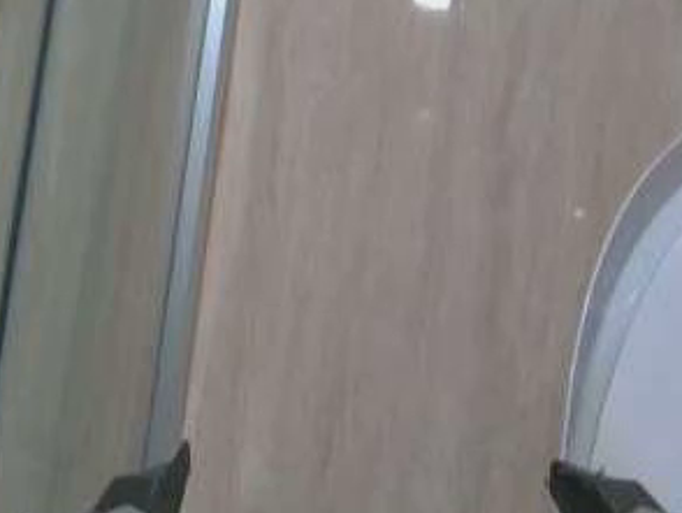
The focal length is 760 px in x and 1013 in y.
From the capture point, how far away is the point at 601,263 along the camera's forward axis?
0.603 m

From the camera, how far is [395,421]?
876 millimetres

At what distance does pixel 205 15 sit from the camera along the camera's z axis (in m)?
0.902

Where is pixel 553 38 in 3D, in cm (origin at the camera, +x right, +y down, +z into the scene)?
(25.9, -20.2, 92.8)

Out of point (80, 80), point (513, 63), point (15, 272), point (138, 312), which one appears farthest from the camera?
point (513, 63)

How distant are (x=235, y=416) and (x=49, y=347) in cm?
32.3

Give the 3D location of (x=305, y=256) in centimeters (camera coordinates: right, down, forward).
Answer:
(-4.6, -0.1, 90.7)

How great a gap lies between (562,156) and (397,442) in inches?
12.76

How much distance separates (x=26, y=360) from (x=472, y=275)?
52.1cm

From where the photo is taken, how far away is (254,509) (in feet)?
2.850

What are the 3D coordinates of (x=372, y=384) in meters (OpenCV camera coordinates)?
(0.033, 0.111, 0.883)

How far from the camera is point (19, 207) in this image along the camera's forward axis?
0.515 m

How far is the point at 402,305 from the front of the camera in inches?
35.21

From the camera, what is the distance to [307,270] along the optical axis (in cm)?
90.4

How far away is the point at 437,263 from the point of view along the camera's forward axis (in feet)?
2.950

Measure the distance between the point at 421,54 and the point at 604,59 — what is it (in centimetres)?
22.5

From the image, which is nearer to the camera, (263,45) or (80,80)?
(80,80)

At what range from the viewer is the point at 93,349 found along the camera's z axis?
2.303ft

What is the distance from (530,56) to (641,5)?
5.76 inches

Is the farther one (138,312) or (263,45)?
(263,45)

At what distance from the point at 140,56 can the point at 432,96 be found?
35.7 cm

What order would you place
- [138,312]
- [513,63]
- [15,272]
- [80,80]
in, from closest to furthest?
[15,272] → [80,80] → [138,312] → [513,63]

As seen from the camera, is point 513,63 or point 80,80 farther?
point 513,63
